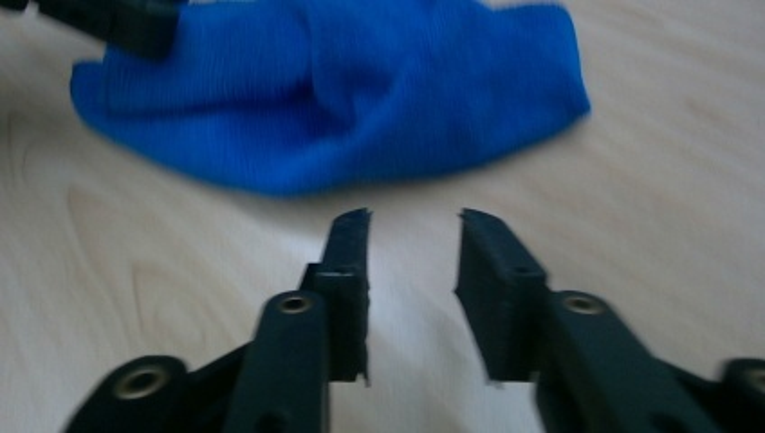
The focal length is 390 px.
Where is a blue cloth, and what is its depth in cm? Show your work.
Location: (309, 94)
Edge pixels: (73, 98), (587, 98)
Apparent span = 587 - 73 = 514 px
Real span: about 24.9 cm
Distance from the camera = focal length * real span / apparent span = 390 * 24.9 / 514 = 18.9 cm
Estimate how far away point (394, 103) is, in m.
0.167
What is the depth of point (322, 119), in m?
0.185
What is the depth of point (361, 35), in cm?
17.7
